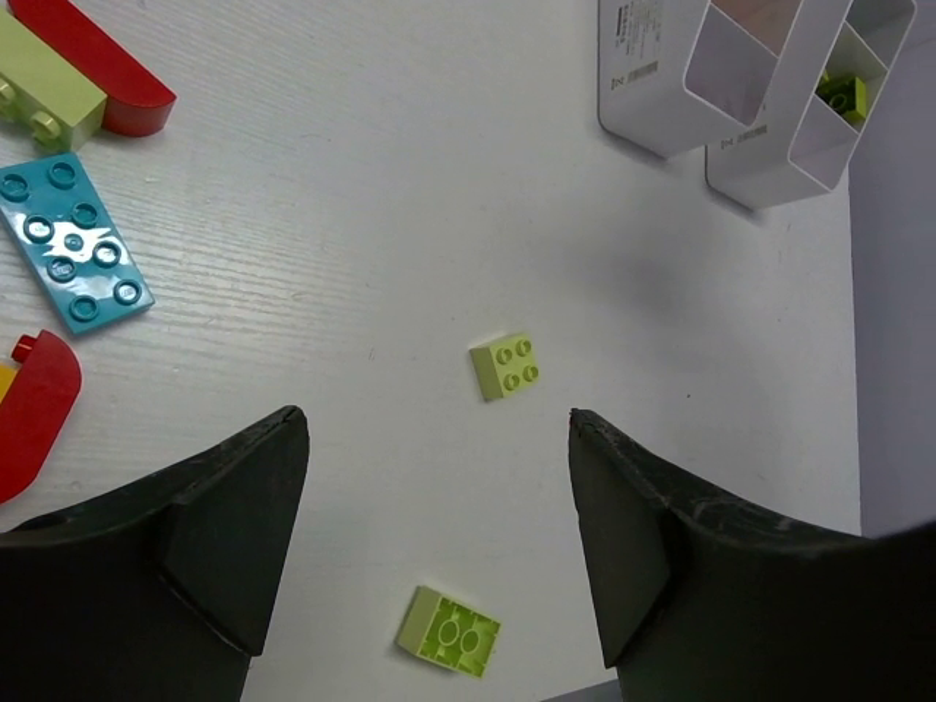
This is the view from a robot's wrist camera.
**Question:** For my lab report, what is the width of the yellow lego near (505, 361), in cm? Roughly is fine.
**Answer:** 4

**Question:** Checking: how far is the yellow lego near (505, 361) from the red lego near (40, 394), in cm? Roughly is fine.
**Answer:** 22

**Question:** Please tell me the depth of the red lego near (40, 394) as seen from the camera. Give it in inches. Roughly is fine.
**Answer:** 8

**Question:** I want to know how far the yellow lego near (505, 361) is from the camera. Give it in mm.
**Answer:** 333

